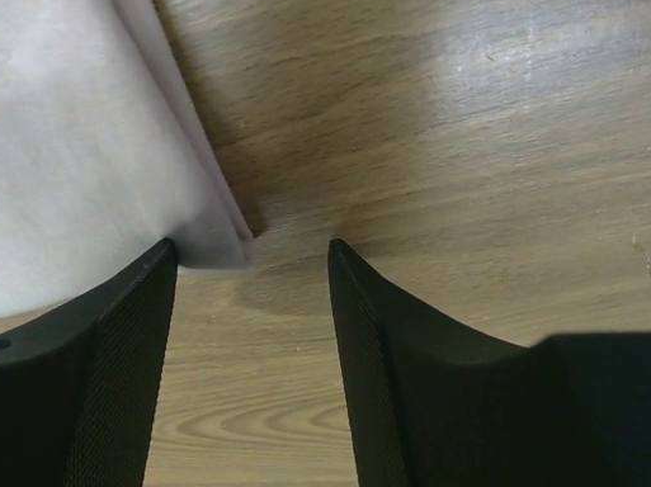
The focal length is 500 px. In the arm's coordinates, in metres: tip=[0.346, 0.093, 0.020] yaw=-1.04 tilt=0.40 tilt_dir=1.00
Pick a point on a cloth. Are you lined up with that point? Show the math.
Cloth: at (33, 143)
Spot straight below the gripper: (252, 243)
Offset right in the image ≈ -0.058 m
Offset up in the image ≈ 0.034 m
Image right, in the arm's axes = (cos(yaw), sin(yaw)) = (cos(-1.04), sin(-1.04)) = (0.506, -0.862)
Image up, in the arm's axes = (-sin(yaw), cos(yaw)) = (0.862, 0.506)
Move = offset right · image right + offset up · image up = -0.058 · (0.506, -0.862) + 0.034 · (0.862, 0.506) = (0.000, 0.067) m
New position = tip + move = (0.346, 0.093) + (0.000, 0.067) = (0.346, 0.160) m
Length of the move = √(0.000² + 0.067²) = 0.067 m
Lined up (within 0.02 m)? 0.067 ≥ 0.02, so no
